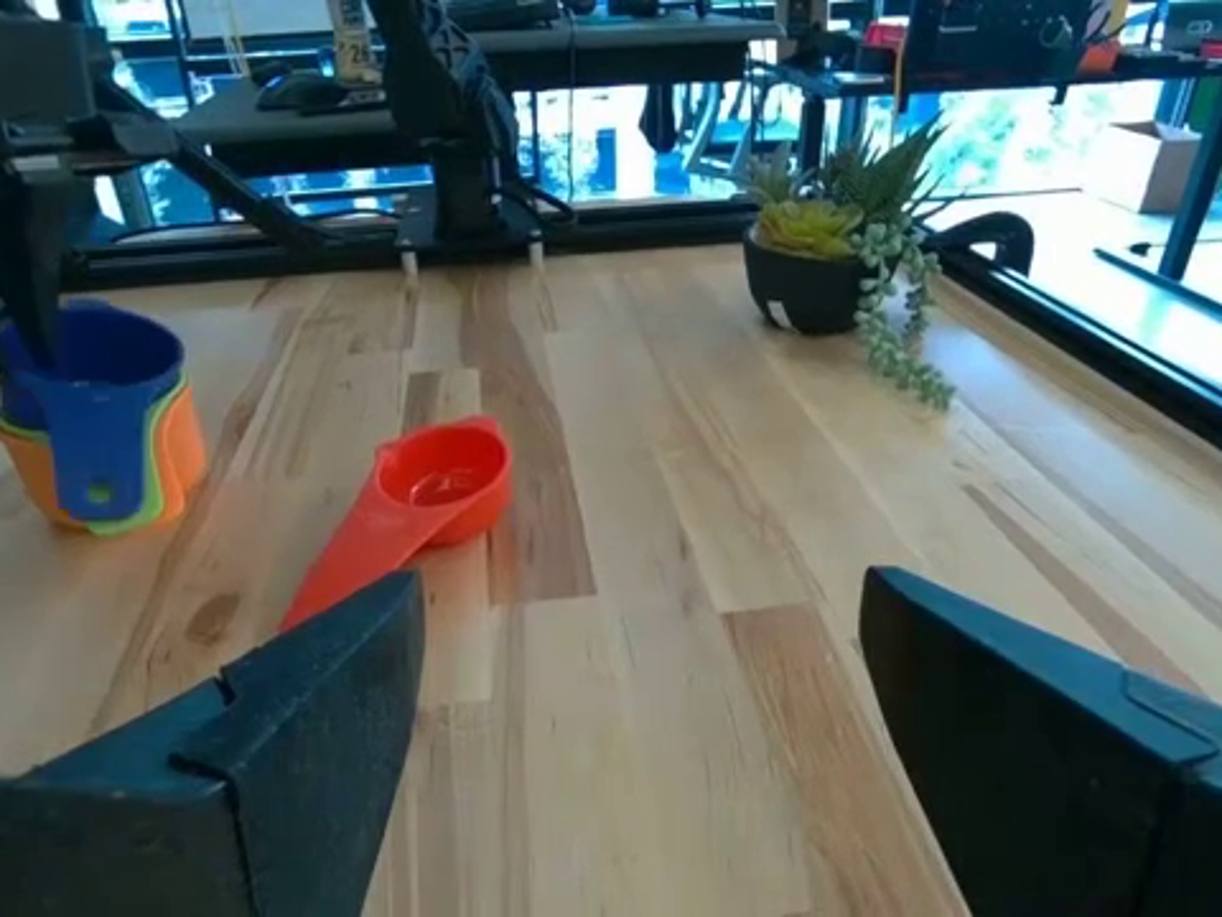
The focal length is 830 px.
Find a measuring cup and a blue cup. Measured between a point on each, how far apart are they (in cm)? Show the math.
Measuring cup: at (431, 508), depth ≈ 34.0 cm
Blue cup: at (85, 398), depth ≈ 33.6 cm
Difference across the image ≈ 14.9 cm
Depth difference = 34.0 - 33.6 = 0.4 cm
Straight-line distance = √(difference across the image² + depth difference²) = √(14.9² + 0.4²) = 14.9 cm
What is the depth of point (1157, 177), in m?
3.272
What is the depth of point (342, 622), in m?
0.088
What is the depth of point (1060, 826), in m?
0.069
